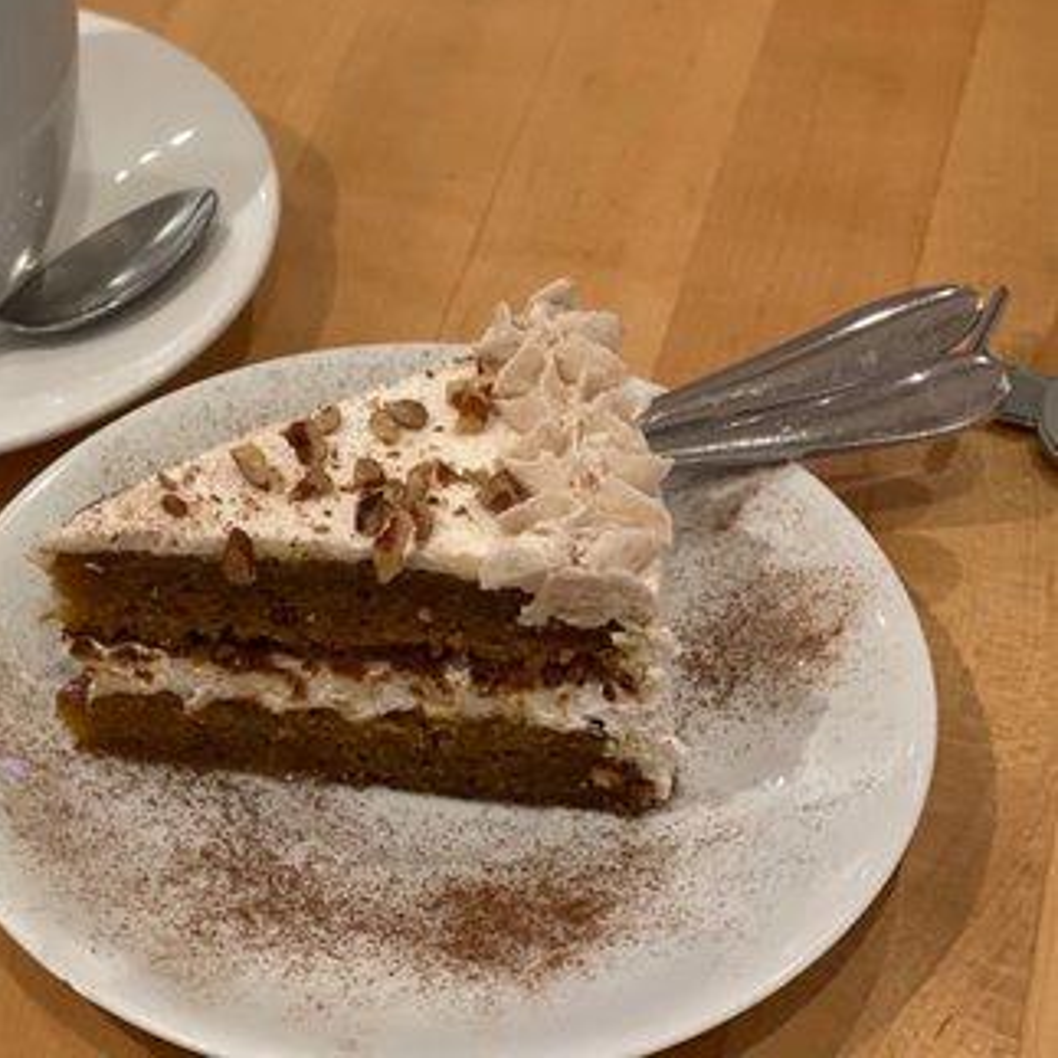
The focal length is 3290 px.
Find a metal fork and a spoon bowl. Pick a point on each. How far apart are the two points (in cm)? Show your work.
Metal fork: at (843, 384), depth ≈ 63.3 cm
Spoon bowl: at (109, 266), depth ≈ 67.6 cm
Offset in the image plane ≈ 14.4 cm
Depth offset = 67.6 − 63.3 = 4.3 cm
Total distance = √(offset in the image plane² + depth offset²) = √(14.4² + 4.3²) = 15.0 cm
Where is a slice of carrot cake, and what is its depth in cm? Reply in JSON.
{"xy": [397, 584], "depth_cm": 59.7}
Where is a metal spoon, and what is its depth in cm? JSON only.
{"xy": [21, 316], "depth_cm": 67.1}
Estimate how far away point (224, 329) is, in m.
0.67
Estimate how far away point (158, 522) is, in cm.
60.0
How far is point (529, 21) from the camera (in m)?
0.75
